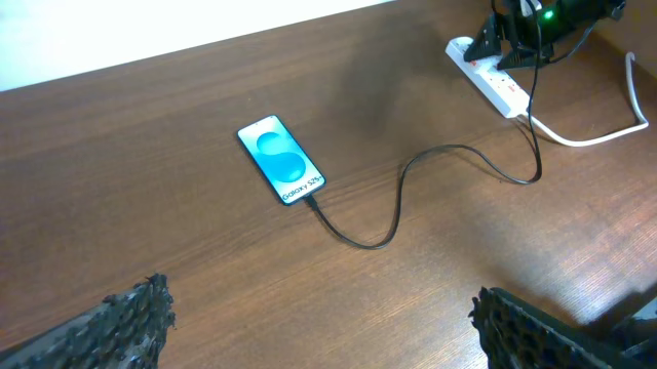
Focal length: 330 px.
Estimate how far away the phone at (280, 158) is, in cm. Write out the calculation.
Real size ≈ 7.2 cm
Opposite edges: (262, 171), (298, 146)
Apparent size = √((298 - 262)² + (171 - 146)²) = 44 px
Distance from the camera = focal length · real size / apparent size = 330 · 7.2 / 44 = 54.0 cm
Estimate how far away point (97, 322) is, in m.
0.07
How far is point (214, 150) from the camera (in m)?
0.53
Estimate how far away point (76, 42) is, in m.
0.53
